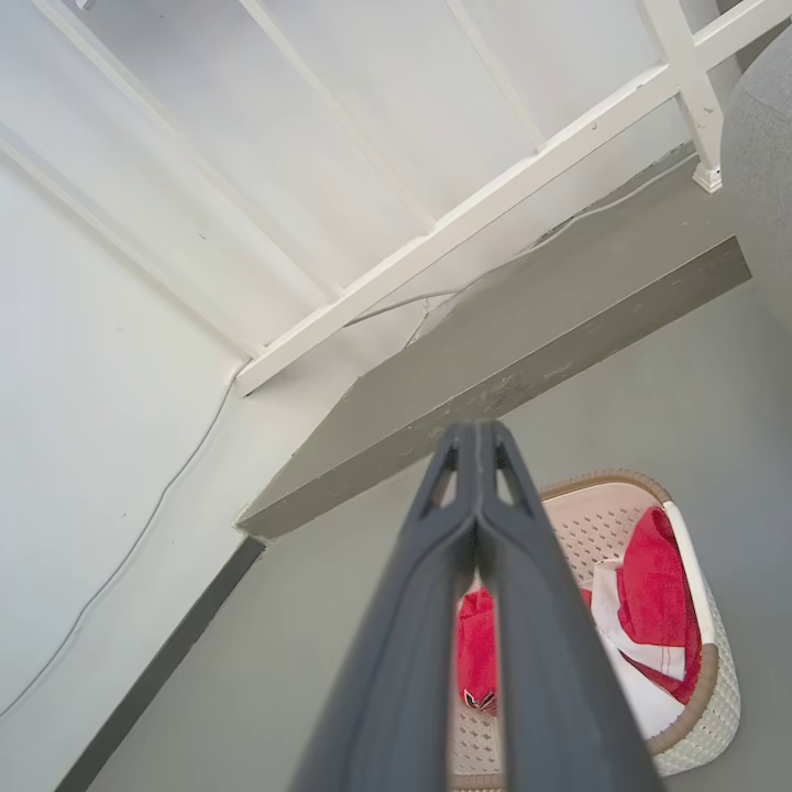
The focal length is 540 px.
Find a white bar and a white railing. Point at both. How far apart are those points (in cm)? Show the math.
White bar: pixel (651, 89), depth: about 68.8 cm
White railing: pixel (695, 51), depth: about 66.1 cm
Gap in the image plane: about 5.8 cm
Depth gap = 68.8 - 66.1 = 2.7 cm
Distance = sqrt(gap in the image plane^2 + depth gap^2) = sqrt(5.8^2 + 2.7^2) = 6.4 cm
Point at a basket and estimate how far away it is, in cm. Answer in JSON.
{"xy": [597, 504], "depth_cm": 49.2}
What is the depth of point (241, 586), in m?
1.013
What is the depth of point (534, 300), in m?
0.872
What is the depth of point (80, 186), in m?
0.797
